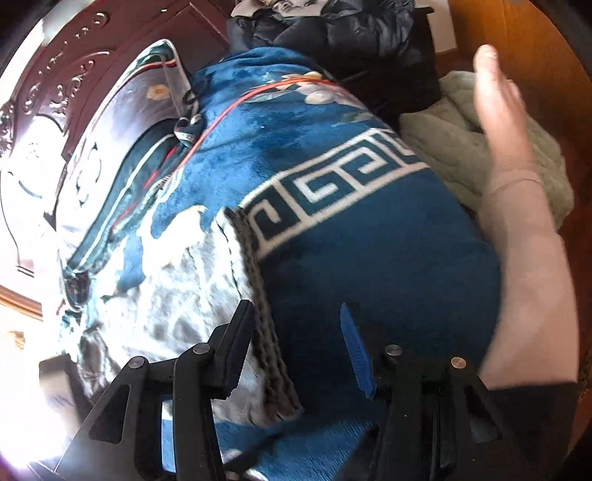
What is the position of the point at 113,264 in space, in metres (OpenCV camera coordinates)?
(-0.390, 0.039, 0.378)

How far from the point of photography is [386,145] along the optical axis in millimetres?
176

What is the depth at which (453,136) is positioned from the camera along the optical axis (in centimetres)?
40.5

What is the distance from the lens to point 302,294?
5.81 inches

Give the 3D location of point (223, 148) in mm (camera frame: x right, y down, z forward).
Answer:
(-85, -118, 246)

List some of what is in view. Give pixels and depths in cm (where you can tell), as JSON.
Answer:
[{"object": "pale sleeve", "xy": [525, 241]}, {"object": "jeans", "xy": [166, 296], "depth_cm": 21.5}, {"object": "red cord", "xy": [229, 107]}, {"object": "pale green quilted cloth", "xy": [462, 140], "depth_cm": 39.1}, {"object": "carved wooden headboard", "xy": [74, 74]}, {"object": "blanket", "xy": [370, 259], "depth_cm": 14.2}]

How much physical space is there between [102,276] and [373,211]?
0.587m

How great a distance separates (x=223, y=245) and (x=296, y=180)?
8.0 centimetres

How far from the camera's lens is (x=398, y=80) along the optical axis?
41.2cm

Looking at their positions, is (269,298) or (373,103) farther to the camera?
(373,103)

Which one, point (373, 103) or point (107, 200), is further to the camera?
point (373, 103)

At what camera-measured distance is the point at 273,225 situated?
17.4 cm

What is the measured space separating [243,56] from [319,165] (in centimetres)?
35.2

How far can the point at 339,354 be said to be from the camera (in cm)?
12.6

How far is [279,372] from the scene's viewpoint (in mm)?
125

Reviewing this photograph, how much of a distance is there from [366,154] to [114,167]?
46.5 centimetres

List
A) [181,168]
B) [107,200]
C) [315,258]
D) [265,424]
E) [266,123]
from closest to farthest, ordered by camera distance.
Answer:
[265,424]
[315,258]
[266,123]
[181,168]
[107,200]

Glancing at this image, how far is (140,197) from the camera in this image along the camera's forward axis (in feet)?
1.136
